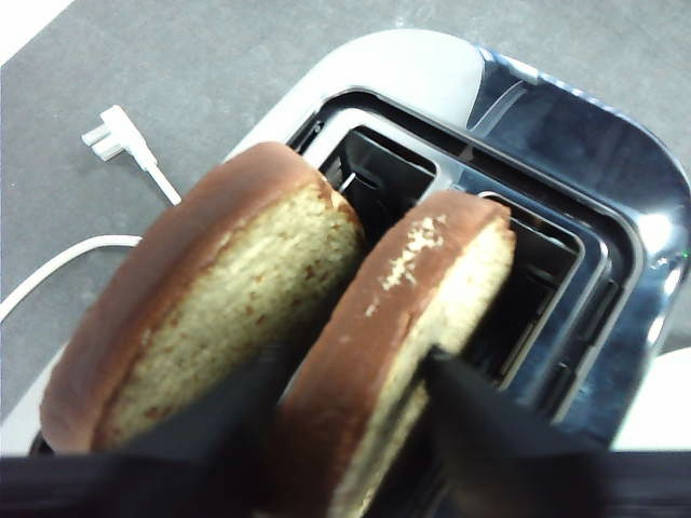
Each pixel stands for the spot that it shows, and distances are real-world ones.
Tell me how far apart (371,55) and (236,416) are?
0.503 feet

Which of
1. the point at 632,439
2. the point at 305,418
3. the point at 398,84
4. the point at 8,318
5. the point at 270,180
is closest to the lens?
the point at 305,418

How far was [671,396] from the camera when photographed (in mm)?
300

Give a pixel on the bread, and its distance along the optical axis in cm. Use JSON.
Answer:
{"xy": [410, 313], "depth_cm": 10.9}

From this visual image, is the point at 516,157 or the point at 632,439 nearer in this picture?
the point at 516,157

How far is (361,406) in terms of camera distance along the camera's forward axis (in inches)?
4.01

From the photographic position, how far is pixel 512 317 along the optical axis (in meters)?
0.163

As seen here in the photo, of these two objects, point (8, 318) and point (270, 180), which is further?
point (8, 318)

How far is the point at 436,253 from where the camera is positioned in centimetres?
11.6

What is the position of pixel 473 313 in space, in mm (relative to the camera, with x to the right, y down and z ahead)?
(36, 16, 147)

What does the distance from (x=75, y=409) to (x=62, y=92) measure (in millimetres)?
421

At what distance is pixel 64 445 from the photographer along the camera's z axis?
0.120 meters

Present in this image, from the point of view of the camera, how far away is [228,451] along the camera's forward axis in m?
0.090

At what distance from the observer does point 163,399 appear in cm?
13.0

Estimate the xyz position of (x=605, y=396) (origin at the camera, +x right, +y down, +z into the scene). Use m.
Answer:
(0.072, 0.040, 0.142)

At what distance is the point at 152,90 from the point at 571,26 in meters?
0.364

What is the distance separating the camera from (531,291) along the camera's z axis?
0.165 meters

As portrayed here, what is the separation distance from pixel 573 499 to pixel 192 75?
451 millimetres
